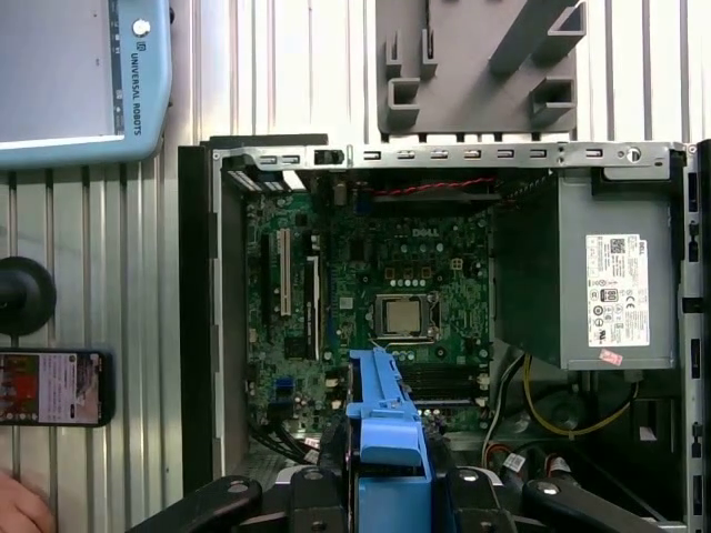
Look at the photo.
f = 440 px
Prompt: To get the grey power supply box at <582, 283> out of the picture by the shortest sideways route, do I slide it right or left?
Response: right

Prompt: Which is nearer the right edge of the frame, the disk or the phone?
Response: the disk

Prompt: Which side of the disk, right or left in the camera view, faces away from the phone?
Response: right

